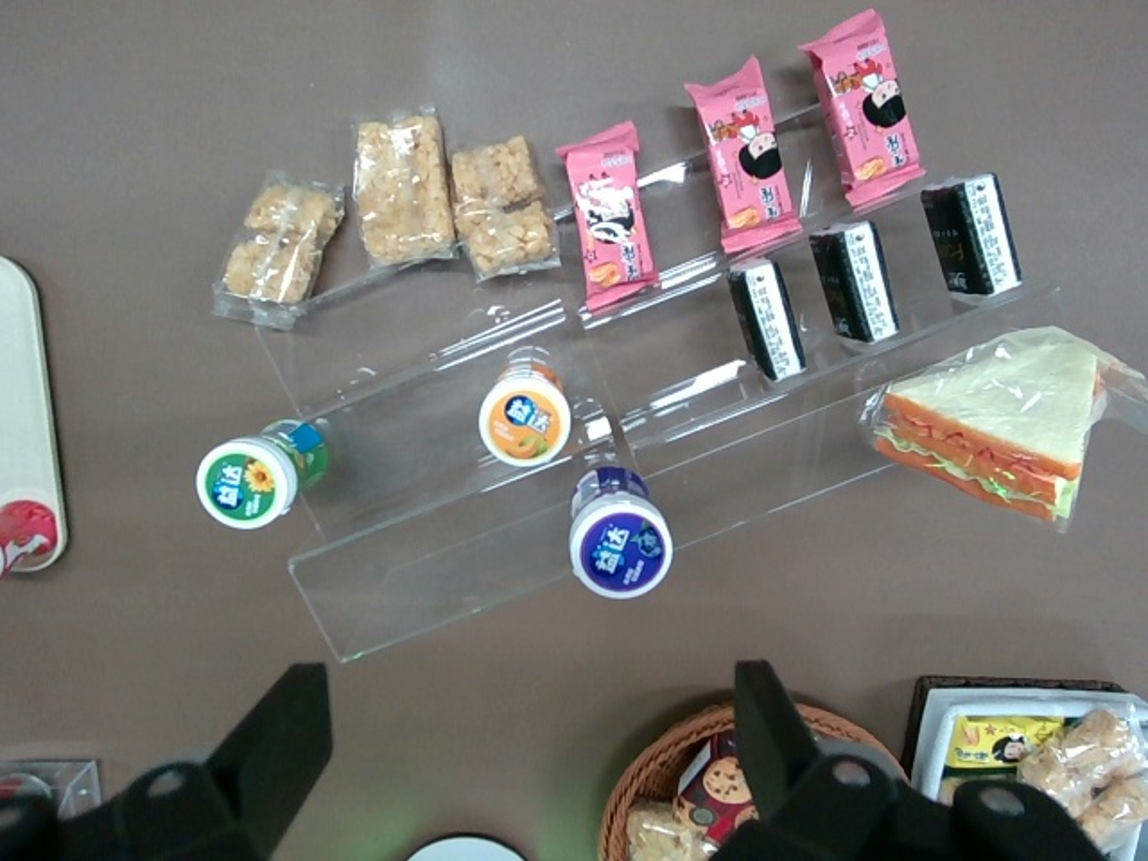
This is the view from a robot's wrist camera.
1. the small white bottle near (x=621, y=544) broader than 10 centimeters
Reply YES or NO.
NO
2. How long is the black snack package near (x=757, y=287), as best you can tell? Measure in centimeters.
7.6
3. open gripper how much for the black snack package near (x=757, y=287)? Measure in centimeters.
3.2
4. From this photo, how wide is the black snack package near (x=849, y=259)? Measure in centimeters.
4.1
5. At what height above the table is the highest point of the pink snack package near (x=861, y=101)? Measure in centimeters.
6.8
